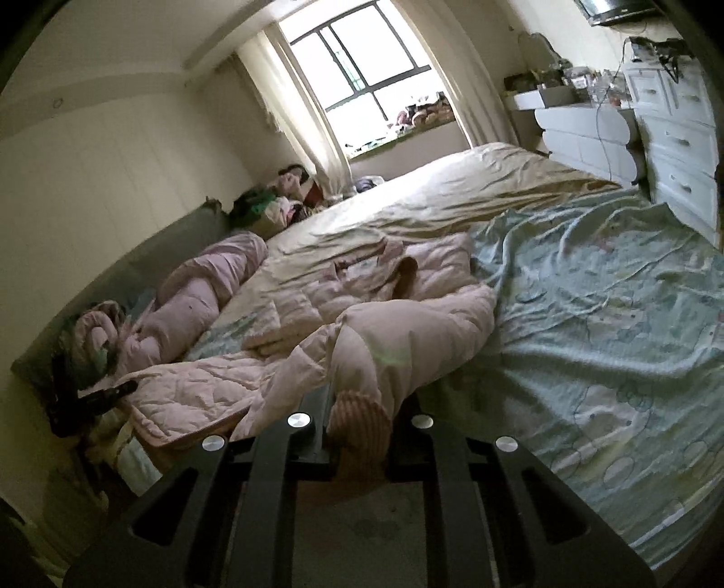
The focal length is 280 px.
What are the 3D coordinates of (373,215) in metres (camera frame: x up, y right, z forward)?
(0.338, 0.059, 1.123)

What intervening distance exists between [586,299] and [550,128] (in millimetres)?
1966

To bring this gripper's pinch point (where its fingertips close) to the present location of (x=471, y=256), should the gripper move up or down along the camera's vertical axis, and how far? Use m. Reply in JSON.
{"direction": "up", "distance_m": 0.117}

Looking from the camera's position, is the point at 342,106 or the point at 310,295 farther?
the point at 342,106

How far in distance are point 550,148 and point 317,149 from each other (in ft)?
6.99

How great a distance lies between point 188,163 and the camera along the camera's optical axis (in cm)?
212.8

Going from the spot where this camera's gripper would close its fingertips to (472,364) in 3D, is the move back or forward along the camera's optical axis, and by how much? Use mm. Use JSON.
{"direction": "forward", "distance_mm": 193}

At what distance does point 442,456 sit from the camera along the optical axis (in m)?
0.06

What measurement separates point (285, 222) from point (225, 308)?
3.810 feet

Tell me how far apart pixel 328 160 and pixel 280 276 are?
6.217 ft

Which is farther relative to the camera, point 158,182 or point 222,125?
point 222,125

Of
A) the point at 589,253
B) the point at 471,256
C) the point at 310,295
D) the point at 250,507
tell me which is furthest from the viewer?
the point at 310,295

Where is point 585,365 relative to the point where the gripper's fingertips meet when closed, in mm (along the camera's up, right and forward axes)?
(-38, 244, 91)

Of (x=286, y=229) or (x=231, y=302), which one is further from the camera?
(x=286, y=229)

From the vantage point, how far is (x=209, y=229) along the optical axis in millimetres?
2007

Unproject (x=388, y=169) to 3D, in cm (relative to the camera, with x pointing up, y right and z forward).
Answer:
(132.1, 29.2, 266.2)

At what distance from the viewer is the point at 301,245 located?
137.5 cm

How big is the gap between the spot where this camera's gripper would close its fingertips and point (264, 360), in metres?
0.45

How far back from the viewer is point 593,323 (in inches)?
9.97

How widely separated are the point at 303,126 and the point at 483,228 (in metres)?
2.48

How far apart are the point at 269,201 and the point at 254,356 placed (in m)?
1.90

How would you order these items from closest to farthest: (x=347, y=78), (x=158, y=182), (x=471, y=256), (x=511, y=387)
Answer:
1. (x=511, y=387)
2. (x=471, y=256)
3. (x=158, y=182)
4. (x=347, y=78)

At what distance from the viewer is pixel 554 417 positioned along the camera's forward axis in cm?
20.7

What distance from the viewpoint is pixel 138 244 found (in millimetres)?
1488

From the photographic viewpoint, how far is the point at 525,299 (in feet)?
1.16

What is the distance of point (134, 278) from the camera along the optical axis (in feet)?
4.38

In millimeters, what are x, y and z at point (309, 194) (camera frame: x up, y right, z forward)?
(954, -470, 2436)
